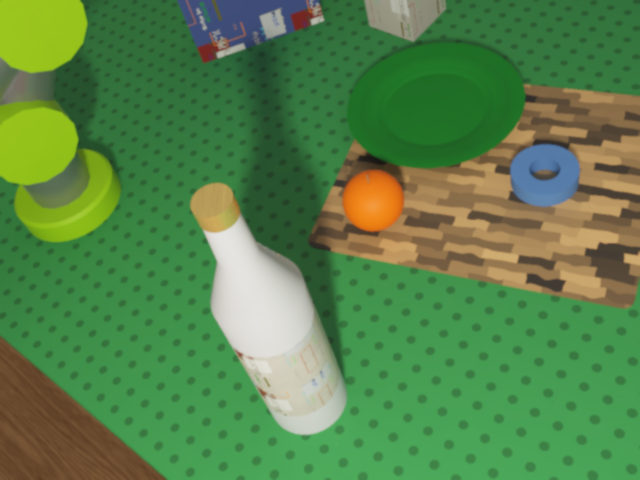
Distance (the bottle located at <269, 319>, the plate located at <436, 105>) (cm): 46.2
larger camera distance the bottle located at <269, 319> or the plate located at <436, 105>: plate
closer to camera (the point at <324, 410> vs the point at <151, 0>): point at <324, 410>
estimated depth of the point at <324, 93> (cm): 103.4
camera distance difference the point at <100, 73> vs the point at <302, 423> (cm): 41.9
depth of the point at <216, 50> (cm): 111.1
